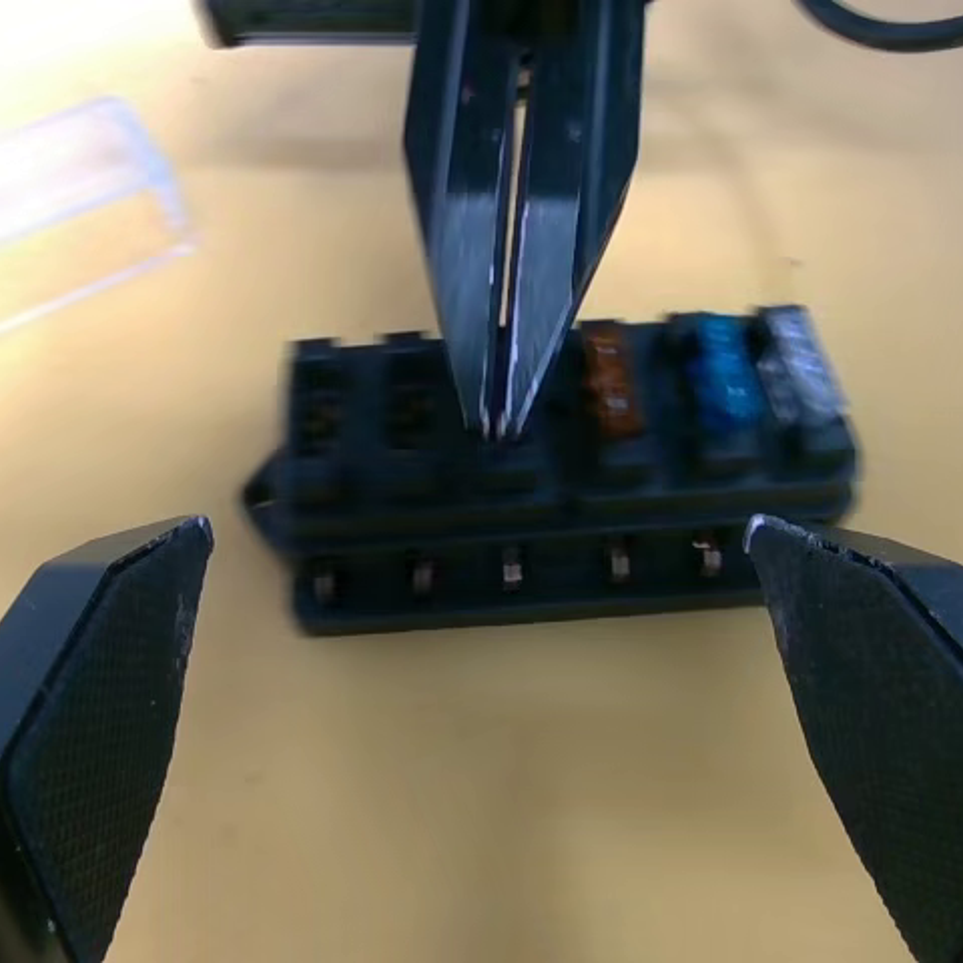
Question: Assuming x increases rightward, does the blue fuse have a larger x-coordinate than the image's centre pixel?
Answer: yes

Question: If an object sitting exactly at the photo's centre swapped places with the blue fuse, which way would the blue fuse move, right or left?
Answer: left

